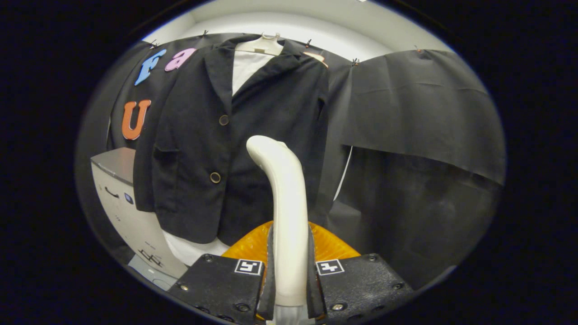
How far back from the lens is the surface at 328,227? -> 87.8 centimeters
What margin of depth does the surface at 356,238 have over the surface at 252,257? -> 62.1 centimeters
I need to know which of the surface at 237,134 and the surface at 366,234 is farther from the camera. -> the surface at 366,234
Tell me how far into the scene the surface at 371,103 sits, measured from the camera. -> 60.5 centimeters
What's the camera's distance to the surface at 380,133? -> 55.3 centimeters
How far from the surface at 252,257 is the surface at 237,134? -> 25.2 centimeters
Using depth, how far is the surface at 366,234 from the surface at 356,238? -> 8.5 centimeters
